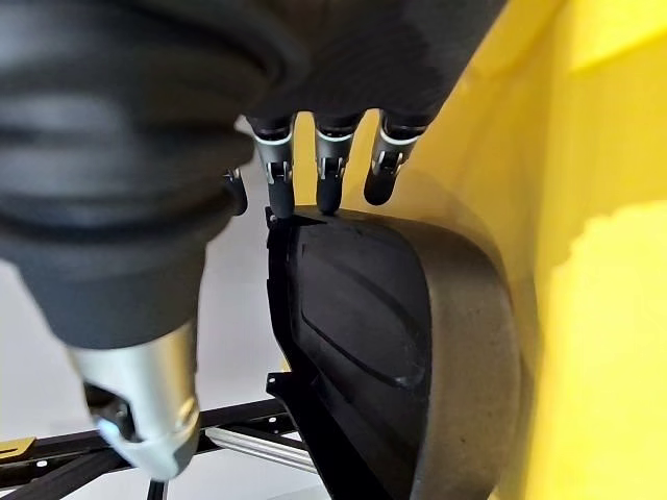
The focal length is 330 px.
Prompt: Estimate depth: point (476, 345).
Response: Around 4.3 inches.

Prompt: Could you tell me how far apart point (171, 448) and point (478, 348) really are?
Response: Around 3.8 inches.

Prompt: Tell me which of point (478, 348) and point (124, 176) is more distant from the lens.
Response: Point (478, 348).

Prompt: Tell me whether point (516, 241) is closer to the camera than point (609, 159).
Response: No.

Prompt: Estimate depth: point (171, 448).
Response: Around 3.4 inches.

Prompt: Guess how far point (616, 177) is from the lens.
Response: Around 3.9 inches.

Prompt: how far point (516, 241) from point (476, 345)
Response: Around 1.9 inches.

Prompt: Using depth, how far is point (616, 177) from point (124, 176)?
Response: Around 5.1 inches.

